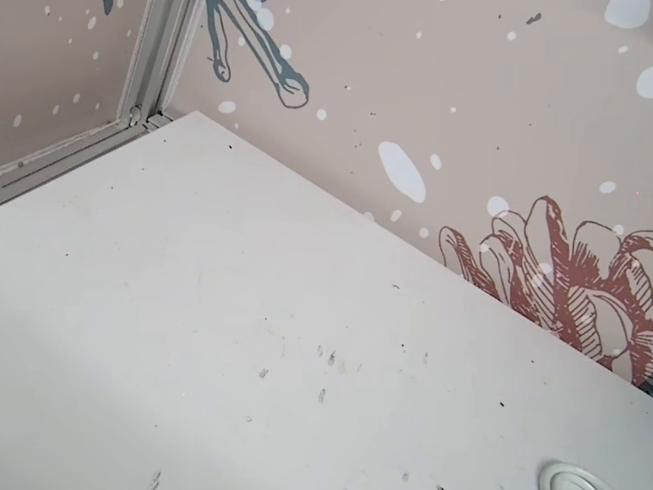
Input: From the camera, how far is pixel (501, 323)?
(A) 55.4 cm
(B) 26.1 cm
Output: A
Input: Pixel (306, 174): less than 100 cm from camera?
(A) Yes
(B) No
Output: A
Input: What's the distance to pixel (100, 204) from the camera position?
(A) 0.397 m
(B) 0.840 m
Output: A
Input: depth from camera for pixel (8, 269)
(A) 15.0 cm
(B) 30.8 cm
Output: B
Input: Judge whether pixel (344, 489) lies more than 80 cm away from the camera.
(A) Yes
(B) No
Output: B
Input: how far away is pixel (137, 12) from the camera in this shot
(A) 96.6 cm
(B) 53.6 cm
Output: B
